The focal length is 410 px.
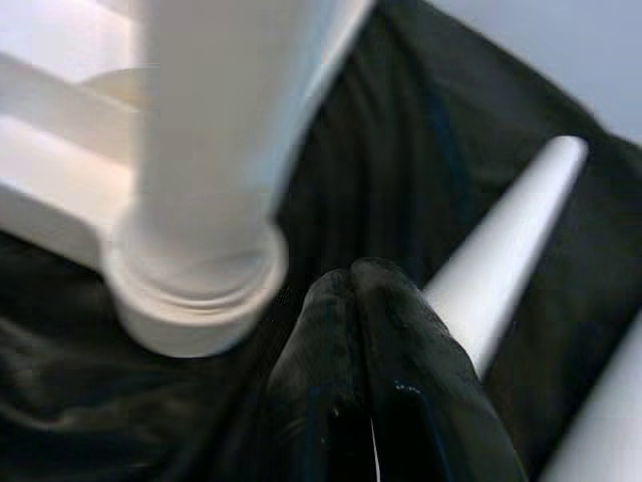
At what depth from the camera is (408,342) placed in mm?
61

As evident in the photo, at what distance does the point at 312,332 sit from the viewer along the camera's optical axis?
0.067m

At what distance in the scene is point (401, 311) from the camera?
2.64 inches

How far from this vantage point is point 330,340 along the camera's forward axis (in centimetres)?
6.5

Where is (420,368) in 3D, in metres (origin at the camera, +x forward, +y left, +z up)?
(0.058, -0.014, -0.019)

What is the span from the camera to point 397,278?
79 millimetres

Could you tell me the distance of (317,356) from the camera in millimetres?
62

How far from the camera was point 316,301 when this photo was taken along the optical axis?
0.076 meters

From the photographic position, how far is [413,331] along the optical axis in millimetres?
63

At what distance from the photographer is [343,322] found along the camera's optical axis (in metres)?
0.069
